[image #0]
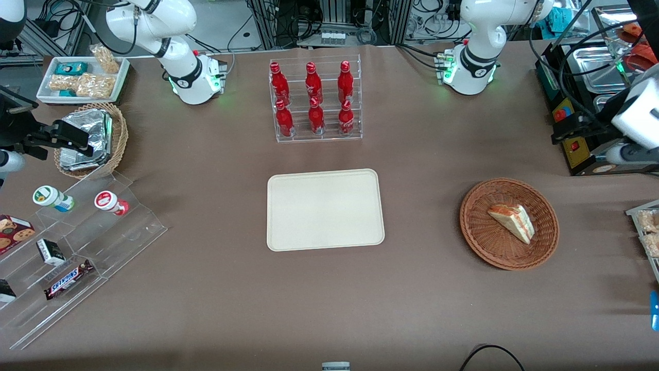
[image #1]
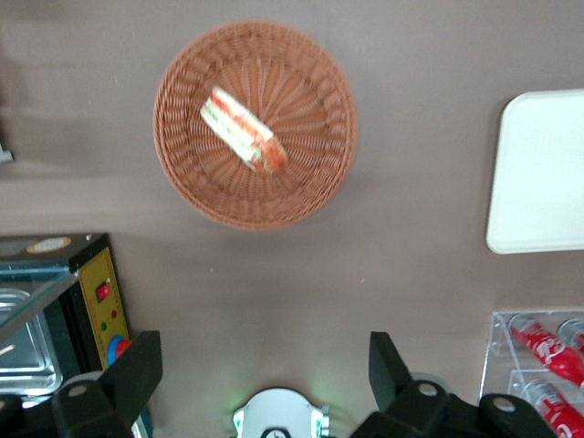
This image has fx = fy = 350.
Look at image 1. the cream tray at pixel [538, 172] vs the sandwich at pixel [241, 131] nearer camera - The sandwich.
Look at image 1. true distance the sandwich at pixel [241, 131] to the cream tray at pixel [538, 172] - 49.0 centimetres.
